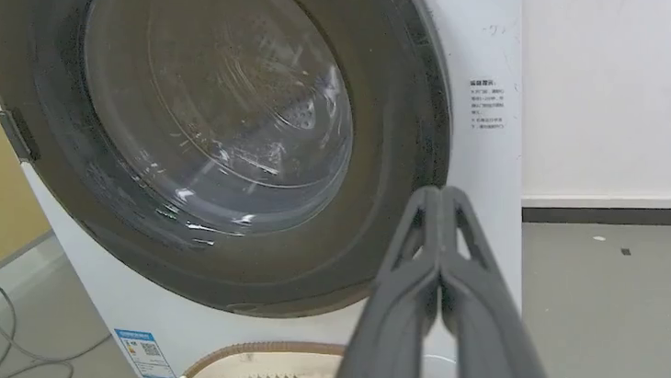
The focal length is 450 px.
Between the point at (x=145, y=158) and the point at (x=619, y=255), the lens is nearest to the point at (x=145, y=158).
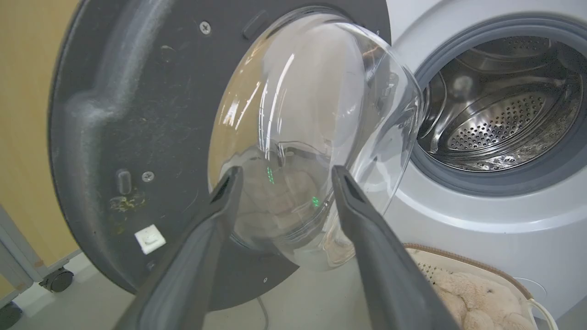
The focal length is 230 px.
Between the point at (x=465, y=289) and the point at (x=312, y=112), the lens is nearest to the point at (x=312, y=112).
